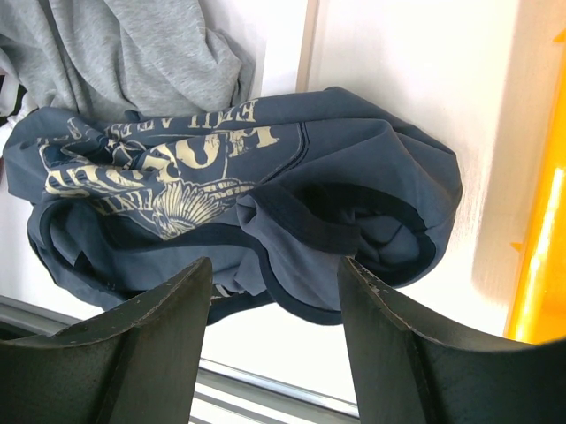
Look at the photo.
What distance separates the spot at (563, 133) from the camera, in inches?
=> 6.4
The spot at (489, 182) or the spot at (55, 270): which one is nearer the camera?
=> spot at (489, 182)
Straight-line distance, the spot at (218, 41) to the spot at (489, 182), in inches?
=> 8.8
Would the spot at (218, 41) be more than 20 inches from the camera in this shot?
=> no
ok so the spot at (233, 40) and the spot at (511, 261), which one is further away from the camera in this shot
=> spot at (233, 40)
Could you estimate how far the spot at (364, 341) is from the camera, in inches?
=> 4.1
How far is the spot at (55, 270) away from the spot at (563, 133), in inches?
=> 14.6
